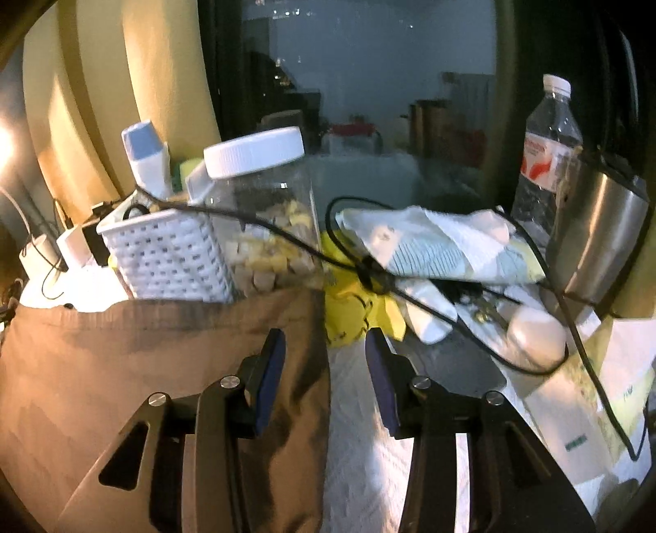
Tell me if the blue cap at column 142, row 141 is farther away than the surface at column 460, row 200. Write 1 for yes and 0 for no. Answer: 0
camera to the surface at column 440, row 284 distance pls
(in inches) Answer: approx. 7 inches
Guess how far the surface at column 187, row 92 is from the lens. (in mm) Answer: approx. 141 millimetres
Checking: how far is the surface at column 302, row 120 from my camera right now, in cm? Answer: approx. 38 centimetres
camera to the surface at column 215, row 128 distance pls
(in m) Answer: approx. 0.18 metres
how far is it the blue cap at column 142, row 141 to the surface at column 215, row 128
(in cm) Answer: approx. 7 centimetres
